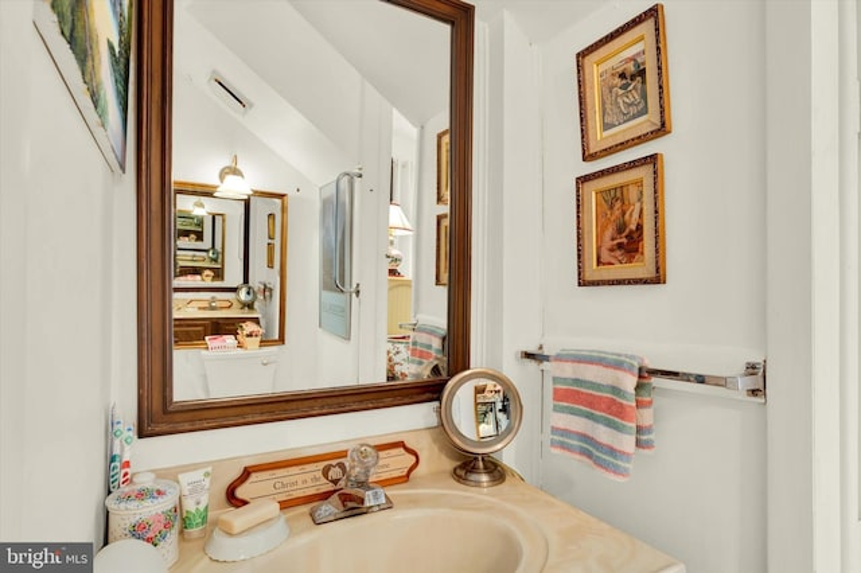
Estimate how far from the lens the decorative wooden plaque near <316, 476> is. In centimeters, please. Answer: 120.3 cm
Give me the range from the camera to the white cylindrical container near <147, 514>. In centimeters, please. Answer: 91.4 cm
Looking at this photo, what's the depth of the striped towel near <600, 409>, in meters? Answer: 1.187 m
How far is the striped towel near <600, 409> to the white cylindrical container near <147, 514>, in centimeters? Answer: 86.9 cm
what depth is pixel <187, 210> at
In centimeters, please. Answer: 112.0 cm
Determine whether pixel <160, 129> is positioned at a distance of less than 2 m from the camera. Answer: yes
